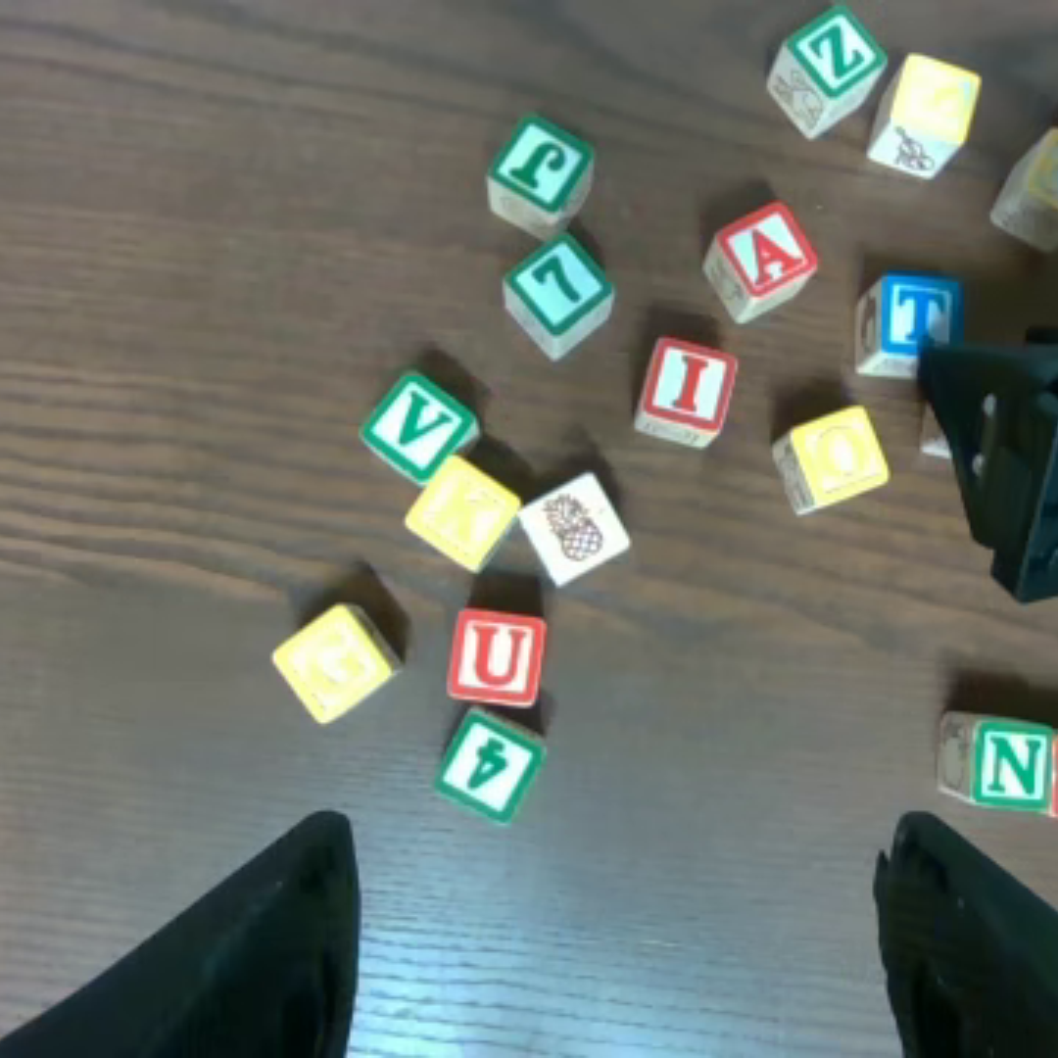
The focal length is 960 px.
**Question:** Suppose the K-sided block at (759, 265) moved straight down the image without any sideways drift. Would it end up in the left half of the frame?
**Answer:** no

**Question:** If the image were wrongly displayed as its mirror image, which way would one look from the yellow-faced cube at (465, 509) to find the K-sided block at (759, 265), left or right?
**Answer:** left

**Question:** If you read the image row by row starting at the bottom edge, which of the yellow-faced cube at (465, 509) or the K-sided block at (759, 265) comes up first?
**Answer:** the yellow-faced cube

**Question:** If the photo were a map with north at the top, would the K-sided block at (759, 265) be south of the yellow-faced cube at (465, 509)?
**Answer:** no

